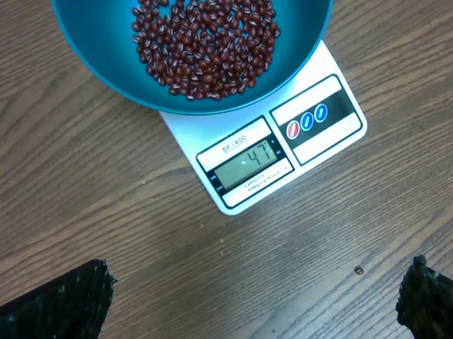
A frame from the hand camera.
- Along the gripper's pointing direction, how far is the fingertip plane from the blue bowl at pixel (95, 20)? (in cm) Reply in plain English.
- The along-axis distance from the fingertips to the blue bowl at pixel (95, 20) works out to 15.9cm.
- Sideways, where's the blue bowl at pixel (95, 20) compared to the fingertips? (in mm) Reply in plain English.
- The TCP must translate sideways to align with the blue bowl at pixel (95, 20), by 112mm to the left.
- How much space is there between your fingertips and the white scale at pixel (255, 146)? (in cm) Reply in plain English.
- Right now, the white scale at pixel (255, 146) is 17.7cm from the gripper tips.
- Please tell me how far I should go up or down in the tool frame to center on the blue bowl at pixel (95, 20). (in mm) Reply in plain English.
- The TCP, moving up or down in the gripper's frame to center on the blue bowl at pixel (95, 20), needs to go 73mm up.
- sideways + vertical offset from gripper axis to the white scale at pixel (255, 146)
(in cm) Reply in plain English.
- To line the gripper up with the white scale at pixel (255, 146) in its own frame, it should move 0.5cm to the left and 2.6cm down.
